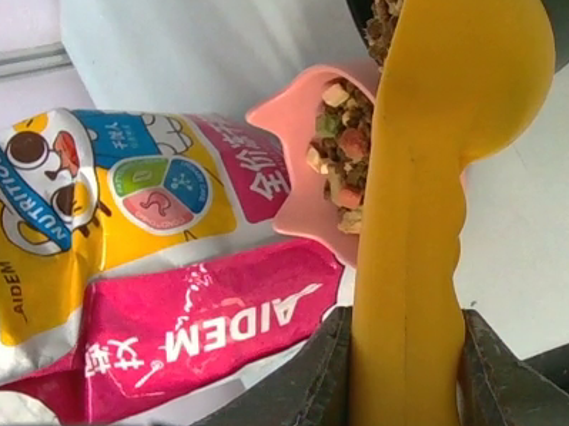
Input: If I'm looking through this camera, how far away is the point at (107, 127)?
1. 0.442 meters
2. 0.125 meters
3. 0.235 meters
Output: 1
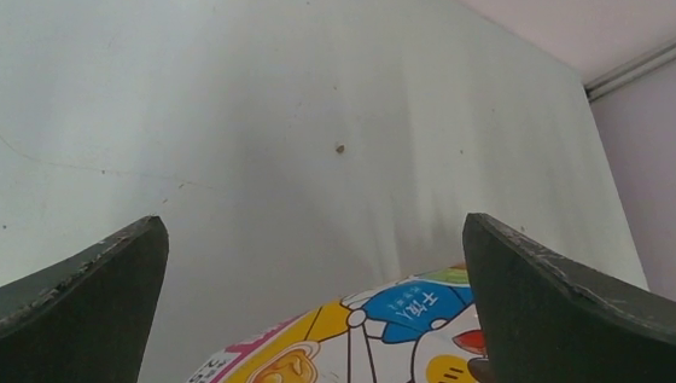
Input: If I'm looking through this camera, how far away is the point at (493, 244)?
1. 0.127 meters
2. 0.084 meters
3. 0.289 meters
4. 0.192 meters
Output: 1
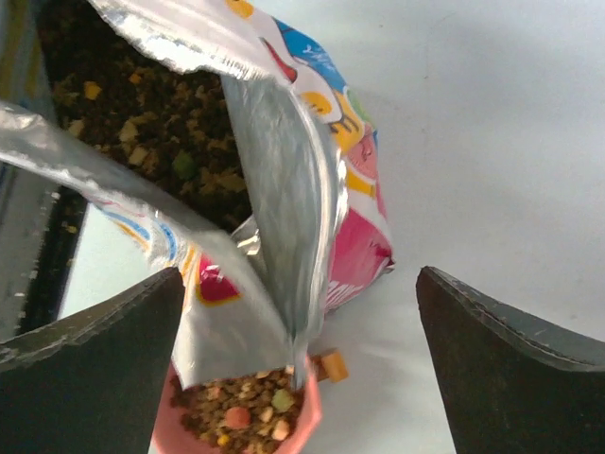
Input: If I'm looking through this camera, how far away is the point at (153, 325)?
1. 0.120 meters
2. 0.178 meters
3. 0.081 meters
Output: 1
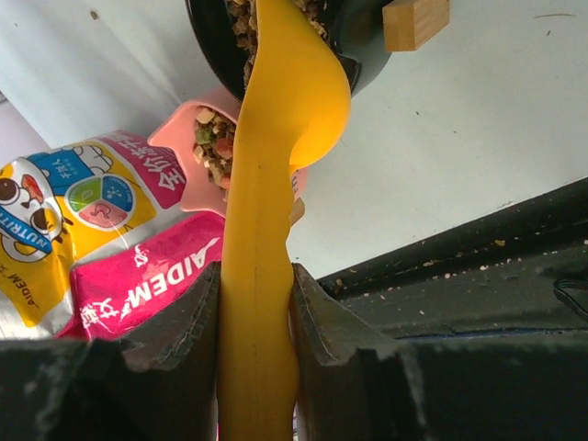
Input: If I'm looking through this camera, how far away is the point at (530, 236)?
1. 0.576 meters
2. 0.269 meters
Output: 2
